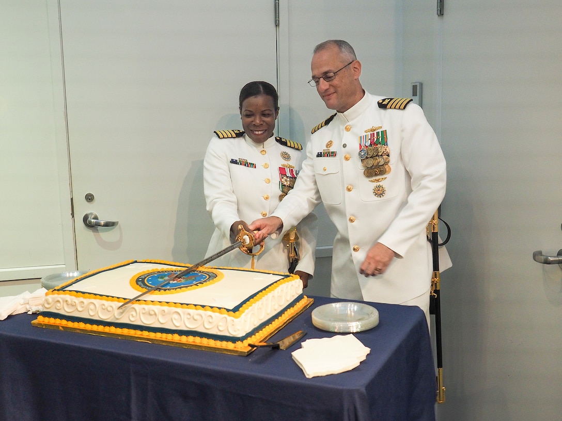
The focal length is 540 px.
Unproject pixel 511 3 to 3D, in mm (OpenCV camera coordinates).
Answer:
(941, -846, 2217)

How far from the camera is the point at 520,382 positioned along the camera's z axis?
7.47 ft

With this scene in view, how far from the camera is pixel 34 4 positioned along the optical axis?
2.66 m

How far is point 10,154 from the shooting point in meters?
2.71

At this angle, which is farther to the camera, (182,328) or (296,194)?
(296,194)

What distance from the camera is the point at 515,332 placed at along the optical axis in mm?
2281

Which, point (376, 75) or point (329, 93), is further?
point (376, 75)

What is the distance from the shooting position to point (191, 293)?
154 cm

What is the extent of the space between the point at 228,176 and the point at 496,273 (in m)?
1.25

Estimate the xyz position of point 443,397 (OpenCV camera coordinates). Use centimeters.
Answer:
(67, 77, 222)

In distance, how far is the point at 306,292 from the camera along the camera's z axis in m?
3.03

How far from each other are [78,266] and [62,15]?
1.28 metres

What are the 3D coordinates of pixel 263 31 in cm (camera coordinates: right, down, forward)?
(-10, -97, 294)

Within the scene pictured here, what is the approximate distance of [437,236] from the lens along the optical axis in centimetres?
222

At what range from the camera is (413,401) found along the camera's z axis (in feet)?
4.94

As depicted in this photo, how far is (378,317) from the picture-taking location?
152 centimetres

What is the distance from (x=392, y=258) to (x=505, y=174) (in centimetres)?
69

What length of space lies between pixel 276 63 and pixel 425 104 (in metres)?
0.83

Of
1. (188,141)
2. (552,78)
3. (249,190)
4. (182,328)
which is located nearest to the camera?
(182,328)

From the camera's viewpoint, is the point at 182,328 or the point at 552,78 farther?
the point at 552,78

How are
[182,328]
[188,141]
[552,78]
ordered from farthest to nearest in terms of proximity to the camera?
[188,141] → [552,78] → [182,328]

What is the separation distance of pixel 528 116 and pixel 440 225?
2.52ft

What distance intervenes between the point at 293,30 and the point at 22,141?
59.9 inches
